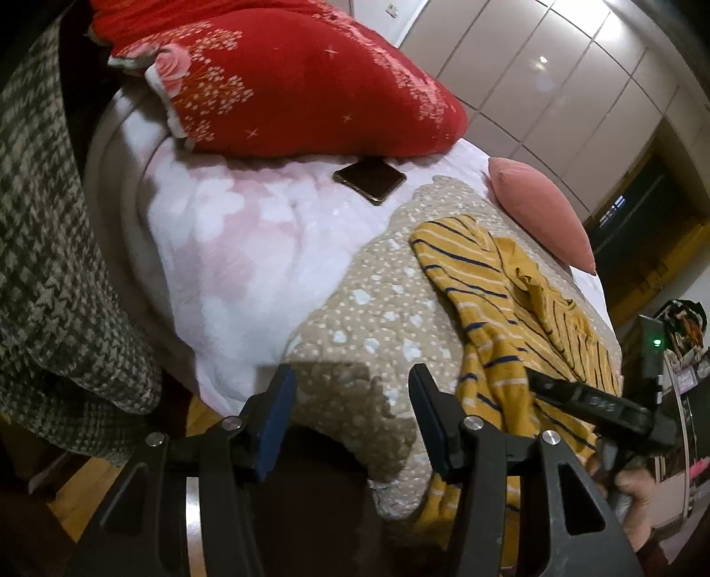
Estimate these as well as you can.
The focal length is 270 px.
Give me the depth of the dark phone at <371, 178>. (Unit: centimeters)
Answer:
approximately 38.3 centimeters
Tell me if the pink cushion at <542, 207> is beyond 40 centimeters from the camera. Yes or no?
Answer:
yes
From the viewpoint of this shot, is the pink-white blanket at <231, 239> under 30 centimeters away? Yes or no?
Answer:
yes
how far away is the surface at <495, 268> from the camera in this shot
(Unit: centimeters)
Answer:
approximately 33.0 centimeters
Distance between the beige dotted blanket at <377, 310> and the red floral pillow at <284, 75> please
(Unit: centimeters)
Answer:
approximately 24.3 centimeters
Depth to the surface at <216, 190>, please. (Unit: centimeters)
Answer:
approximately 22.1 centimeters
